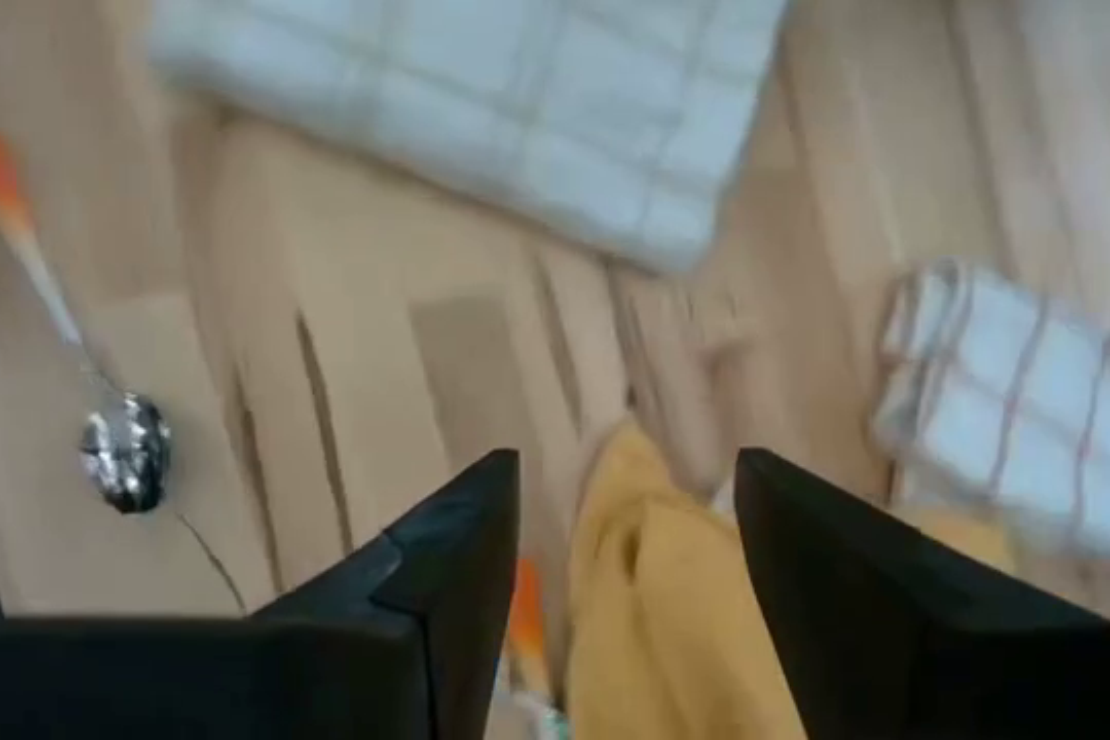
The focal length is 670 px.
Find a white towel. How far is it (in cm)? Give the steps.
Pixel: (1057, 428)
Edges: (1034, 539), (1099, 326)
Apparent size = √((1099 − 1034)² + (539 − 326)²) = 223 px
Actual size ≈ 12.9 cm
Depth = focal length × actual size ÷ apparent size = 670 × 12.9 ÷ 223 = 38.8 cm
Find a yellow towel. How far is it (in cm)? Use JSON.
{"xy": [673, 671], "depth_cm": 28.8}
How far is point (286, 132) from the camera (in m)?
0.299
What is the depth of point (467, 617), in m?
0.071
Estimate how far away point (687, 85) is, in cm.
30.6
